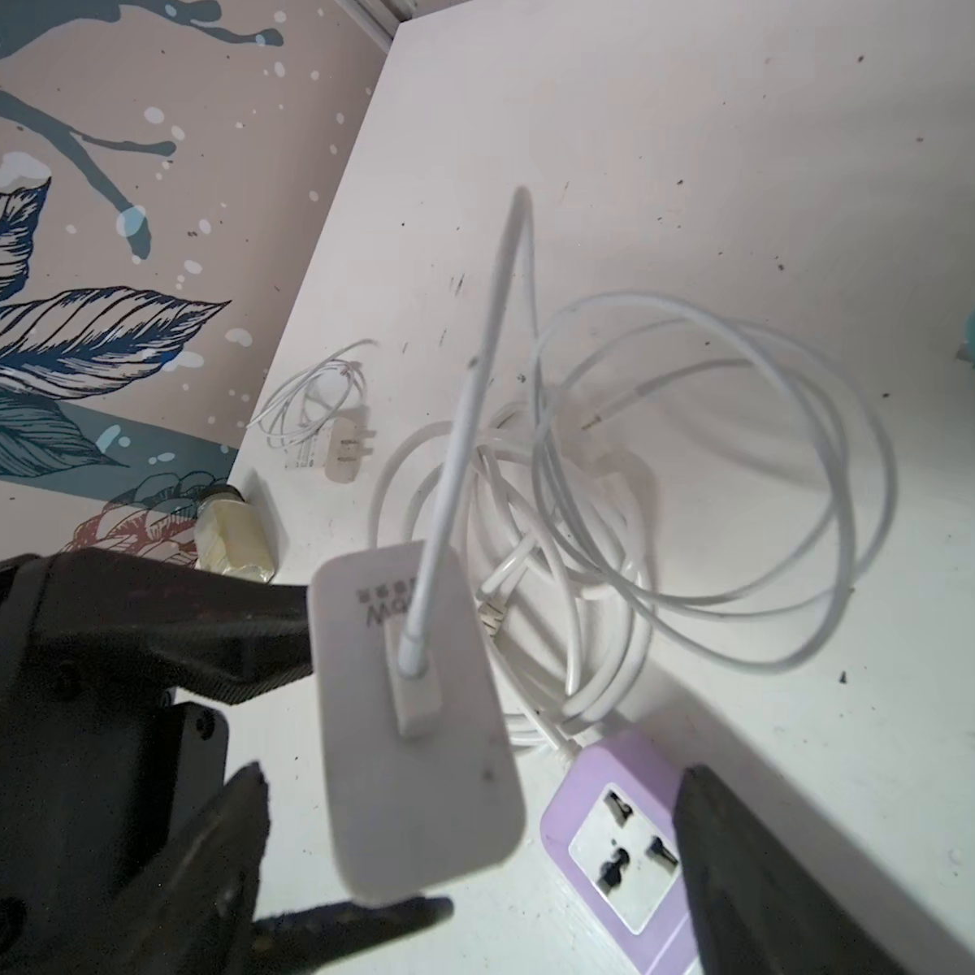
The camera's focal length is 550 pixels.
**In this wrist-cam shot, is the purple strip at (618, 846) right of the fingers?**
yes

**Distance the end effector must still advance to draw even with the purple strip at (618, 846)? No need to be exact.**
Around 6 centimeters forward.

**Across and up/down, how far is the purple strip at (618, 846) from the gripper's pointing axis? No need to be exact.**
Move the gripper 5 centimeters right and 11 centimeters down.

